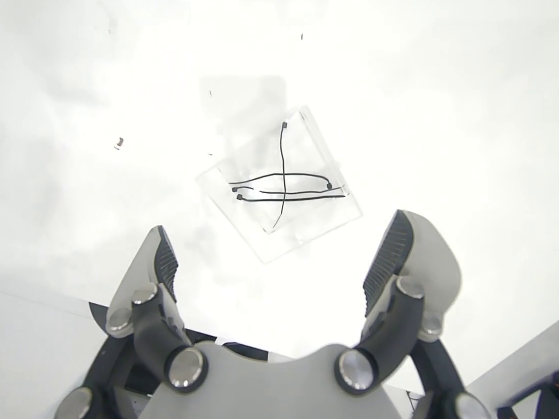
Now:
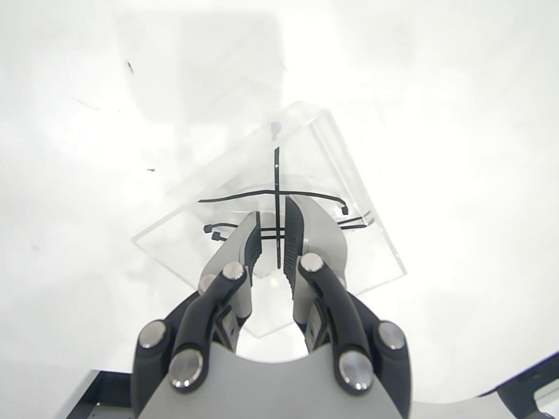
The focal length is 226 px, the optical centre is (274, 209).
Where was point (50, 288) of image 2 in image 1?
[121, 231]
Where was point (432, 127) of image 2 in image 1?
[383, 129]
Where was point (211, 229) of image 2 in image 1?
[236, 190]
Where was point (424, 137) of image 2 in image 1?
[379, 136]
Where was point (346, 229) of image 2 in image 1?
[330, 197]
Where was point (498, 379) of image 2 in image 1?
[472, 363]
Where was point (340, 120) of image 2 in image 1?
[324, 122]
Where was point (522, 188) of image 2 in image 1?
[452, 176]
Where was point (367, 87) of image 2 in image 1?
[339, 103]
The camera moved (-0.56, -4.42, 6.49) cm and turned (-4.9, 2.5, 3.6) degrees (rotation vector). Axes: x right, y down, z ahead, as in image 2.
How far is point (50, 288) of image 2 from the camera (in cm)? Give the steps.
Same point in image 1: (121, 231)
Lens distortion: small
Without the rotation = (121, 231) rotated by (4.9, -2.5, -3.6) degrees = (108, 222)
Shift in y = 222 − 288 = -66 px
Pixels from centre = 222 − 209 = 13 px
Depth = (focal length × move down − pixels from centre × move ahead) / shift = (226 × (-4.42) − 13 × 6.49) / (-66) = (-998.92 − 84.37) / (-66) = -1083.29 / (-66) = 16.4 cm
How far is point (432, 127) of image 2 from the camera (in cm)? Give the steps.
Same point in image 1: (383, 129)
Lens distortion: small
Without the rotation = (383, 129) rotated by (4.9, -2.5, -3.6) degrees = (369, 102)
Shift in x = 369 − 432 = -63 px
Pixels from centre = 369 − 274 = 95 px
Depth = (focal length × move right − pixels from centre × move ahead) / shift = (226 × (-0.56) − 95 × 6.49) / (-63) = (-126.56 − 616.55) / (-63) = -743.11 / (-63) = 11.8 cm
